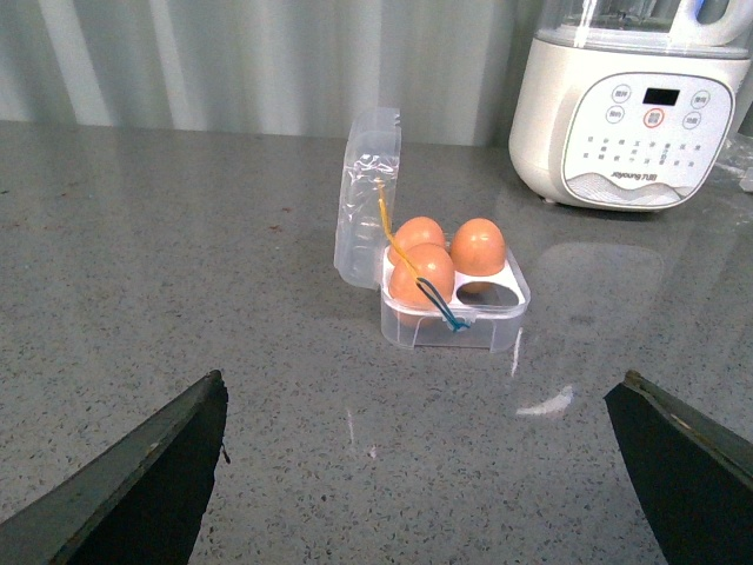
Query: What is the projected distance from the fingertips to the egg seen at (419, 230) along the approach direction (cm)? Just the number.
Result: 23.8
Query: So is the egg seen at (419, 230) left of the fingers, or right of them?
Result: right
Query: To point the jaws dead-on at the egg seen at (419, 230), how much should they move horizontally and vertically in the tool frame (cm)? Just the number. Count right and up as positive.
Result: (2.3, -6.3)
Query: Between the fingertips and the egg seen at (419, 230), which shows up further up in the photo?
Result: the egg seen at (419, 230)
